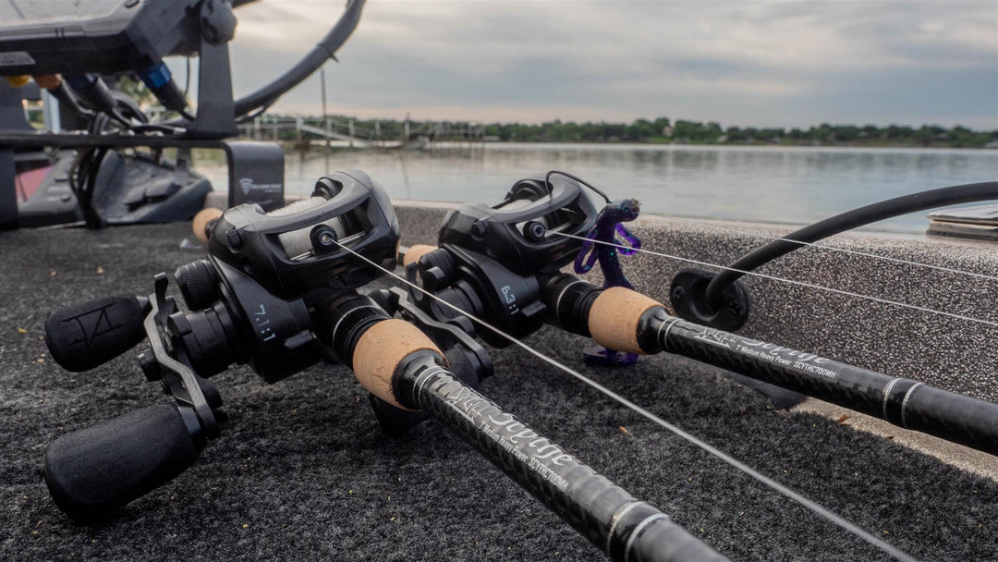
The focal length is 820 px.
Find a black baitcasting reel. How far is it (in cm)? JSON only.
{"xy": [222, 333], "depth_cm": 20.0}
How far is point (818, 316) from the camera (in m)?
0.24
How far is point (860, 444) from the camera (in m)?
0.20
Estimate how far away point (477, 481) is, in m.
0.19
